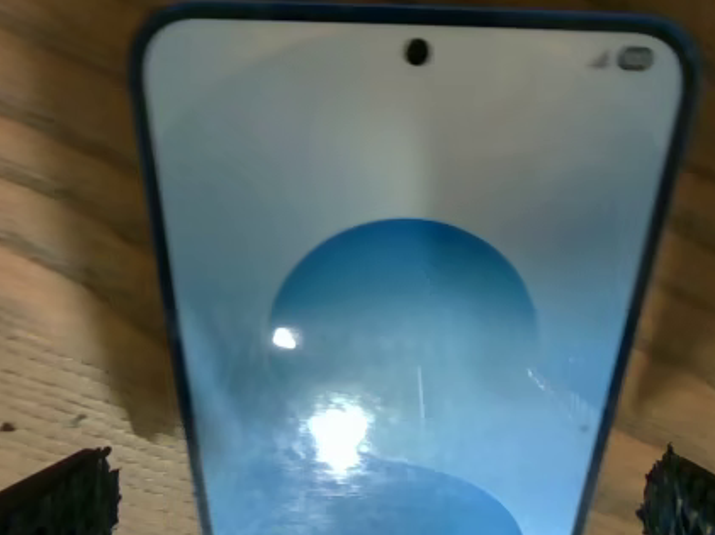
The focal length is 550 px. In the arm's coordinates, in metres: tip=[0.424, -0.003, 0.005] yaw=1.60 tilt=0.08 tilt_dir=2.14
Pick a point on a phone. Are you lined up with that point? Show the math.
Phone: pixel (411, 158)
Where the gripper would land: (377, 455)
Gap right in the picture ≈ 0.005 m
Gap up in the picture ≈ 0.054 m
Picture right, in the arm's axes = (cos(yaw), sin(yaw)) = (cos(1.60), sin(1.60)) = (-0.029, 1.000)
Picture up, in the arm's axes = (-sin(yaw), cos(yaw)) = (-1.000, -0.029)
Move = gap right * picture right + gap up * picture up = 0.005 * (-0.029, 1.000) + 0.054 * (-1.000, -0.029) = (-0.054, 0.003) m
Target = tip + move = (0.424, -0.003) + (-0.054, 0.003) = (0.370, 0.000) m
Distance to move = sqrt((-0.054)^2 + 0.003^2) = 0.054 m
Lined up (within 0.02 m)? 0.054 >= 0.02, so no
